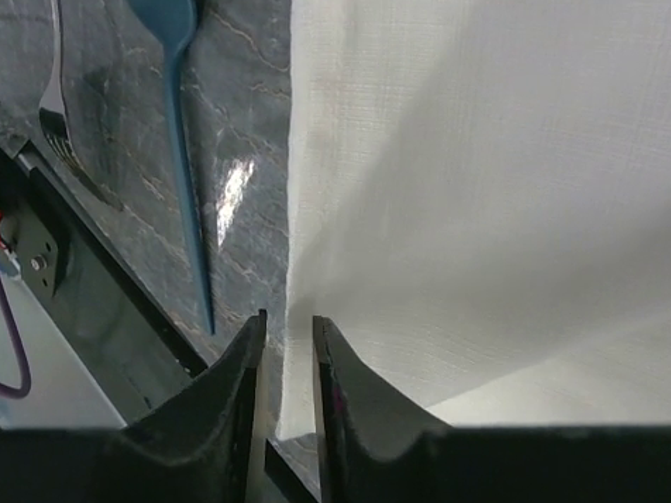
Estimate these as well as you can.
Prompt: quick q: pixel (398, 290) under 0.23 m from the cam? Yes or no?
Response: Yes

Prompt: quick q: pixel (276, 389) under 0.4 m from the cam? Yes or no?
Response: Yes

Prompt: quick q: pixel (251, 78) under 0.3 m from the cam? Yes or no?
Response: Yes

